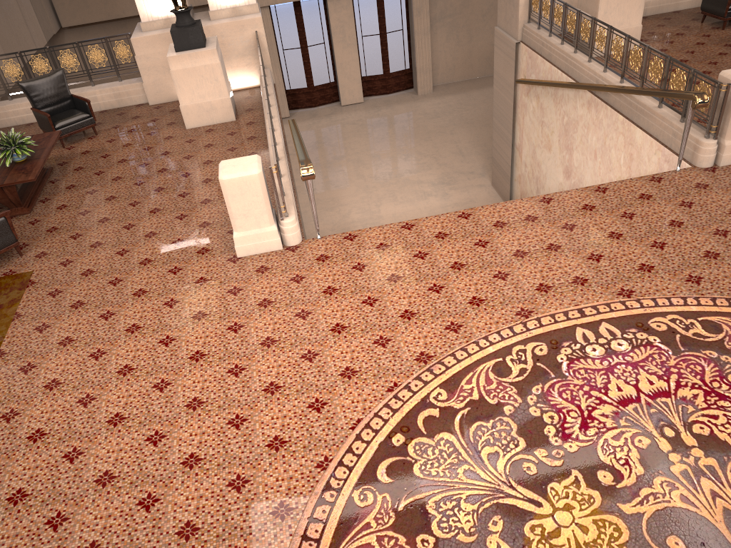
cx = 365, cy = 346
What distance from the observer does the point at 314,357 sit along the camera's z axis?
479 cm

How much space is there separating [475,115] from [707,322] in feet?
40.5

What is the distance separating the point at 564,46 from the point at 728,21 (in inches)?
119

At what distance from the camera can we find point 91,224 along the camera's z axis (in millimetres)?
6912

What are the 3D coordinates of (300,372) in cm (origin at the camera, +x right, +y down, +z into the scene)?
(-49, 20, 468)

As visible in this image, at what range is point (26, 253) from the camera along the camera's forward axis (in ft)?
21.6

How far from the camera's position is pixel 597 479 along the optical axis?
3687 millimetres

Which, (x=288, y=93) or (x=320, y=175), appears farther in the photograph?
(x=288, y=93)

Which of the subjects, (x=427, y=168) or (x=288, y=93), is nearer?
(x=427, y=168)

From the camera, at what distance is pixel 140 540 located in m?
3.72

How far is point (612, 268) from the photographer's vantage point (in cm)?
522

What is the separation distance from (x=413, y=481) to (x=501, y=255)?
8.33 feet

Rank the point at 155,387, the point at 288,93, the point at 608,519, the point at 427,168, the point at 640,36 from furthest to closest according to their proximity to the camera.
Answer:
the point at 288,93
the point at 427,168
the point at 640,36
the point at 155,387
the point at 608,519

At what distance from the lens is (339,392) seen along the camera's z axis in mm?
4476

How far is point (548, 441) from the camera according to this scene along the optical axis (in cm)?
394

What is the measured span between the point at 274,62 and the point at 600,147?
10560mm

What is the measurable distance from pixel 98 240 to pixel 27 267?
0.74 m

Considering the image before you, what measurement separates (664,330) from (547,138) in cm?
606

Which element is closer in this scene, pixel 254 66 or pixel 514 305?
pixel 514 305

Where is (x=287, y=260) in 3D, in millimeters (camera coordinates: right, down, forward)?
(-732, -807, 5892)

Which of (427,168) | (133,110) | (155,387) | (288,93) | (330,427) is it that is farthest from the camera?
(288,93)

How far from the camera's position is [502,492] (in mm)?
3695

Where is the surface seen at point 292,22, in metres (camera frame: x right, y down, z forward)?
(-1.85, -8.17, 15.86)
